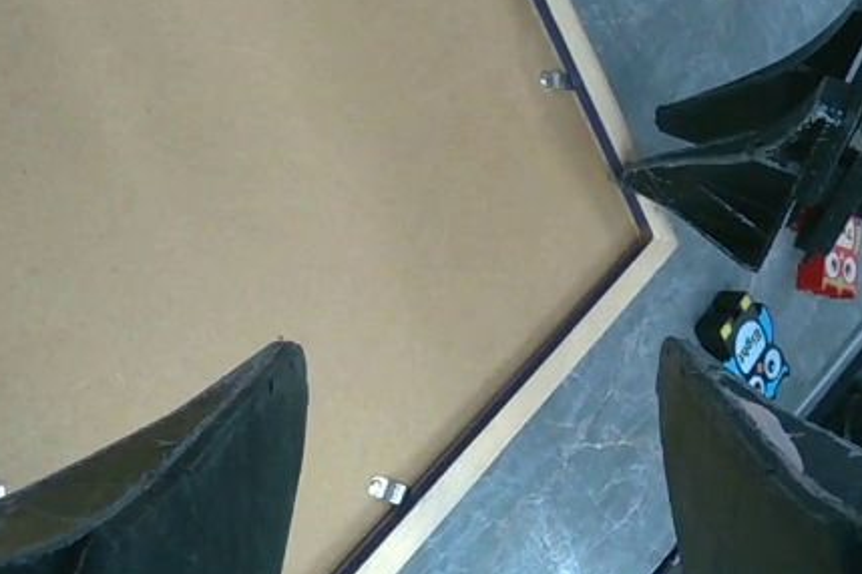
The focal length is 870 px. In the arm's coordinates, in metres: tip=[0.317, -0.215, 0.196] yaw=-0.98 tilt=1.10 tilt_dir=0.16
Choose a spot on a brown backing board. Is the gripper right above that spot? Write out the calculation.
Brown backing board: at (95, 49)
Where the gripper would land: (133, 333)
Gap right in the picture ≈ -0.016 m
Gap up in the picture ≈ 0.094 m
Picture right, in the arm's axes = (cos(yaw), sin(yaw)) = (cos(-0.98), sin(-0.98)) = (0.557, -0.830)
Picture up, in the arm's axes = (-sin(yaw), cos(yaw)) = (0.830, 0.557)
Move = gap right × picture right + gap up × picture up = -0.016 × (0.557, -0.830) + 0.094 × (0.830, 0.557) = (0.069, 0.066) m
Goal = tip + move = (0.317, -0.215) + (0.069, 0.066) = (0.386, -0.149) m
Distance to move = √(0.069² + 0.066²) = 0.095 m
Lined up (within 0.02 m)? 0.095 ≥ 0.02, so no
